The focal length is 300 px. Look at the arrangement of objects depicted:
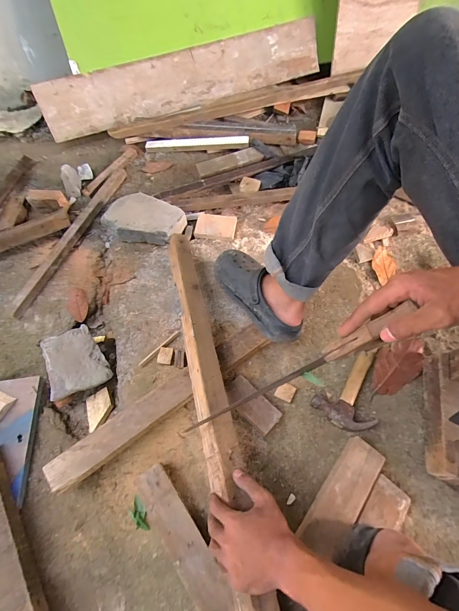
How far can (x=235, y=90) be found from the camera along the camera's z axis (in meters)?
1.112

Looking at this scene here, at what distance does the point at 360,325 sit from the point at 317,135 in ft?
3.144

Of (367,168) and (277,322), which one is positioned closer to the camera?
(367,168)

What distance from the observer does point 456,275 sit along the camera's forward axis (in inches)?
11.79

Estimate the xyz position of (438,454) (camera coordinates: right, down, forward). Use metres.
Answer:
(0.375, 0.267, 0.533)

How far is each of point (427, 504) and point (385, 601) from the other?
0.381 meters

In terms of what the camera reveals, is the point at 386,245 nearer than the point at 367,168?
No

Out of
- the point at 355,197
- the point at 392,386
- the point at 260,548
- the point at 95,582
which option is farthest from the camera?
the point at 392,386

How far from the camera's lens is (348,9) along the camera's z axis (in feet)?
3.535

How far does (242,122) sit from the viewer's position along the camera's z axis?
1.072 metres

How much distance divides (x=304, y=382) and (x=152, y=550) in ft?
1.357

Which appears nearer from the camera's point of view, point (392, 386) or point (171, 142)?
point (392, 386)

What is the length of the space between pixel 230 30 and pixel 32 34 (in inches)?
27.88

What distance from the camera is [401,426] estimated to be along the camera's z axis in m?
0.603

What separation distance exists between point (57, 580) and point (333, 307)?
2.464 ft

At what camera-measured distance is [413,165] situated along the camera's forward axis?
364 millimetres

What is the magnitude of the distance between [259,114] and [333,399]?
40.19 inches

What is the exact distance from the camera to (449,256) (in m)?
0.367

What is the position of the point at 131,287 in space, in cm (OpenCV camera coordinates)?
(-25.5, -4.6, 77.6)

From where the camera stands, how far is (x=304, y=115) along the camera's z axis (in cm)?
113.8

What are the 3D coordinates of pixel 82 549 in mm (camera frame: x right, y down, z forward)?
(-256, 425, 518)

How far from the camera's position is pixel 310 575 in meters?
0.317

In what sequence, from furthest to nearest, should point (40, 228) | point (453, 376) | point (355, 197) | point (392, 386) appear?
point (40, 228)
point (392, 386)
point (453, 376)
point (355, 197)
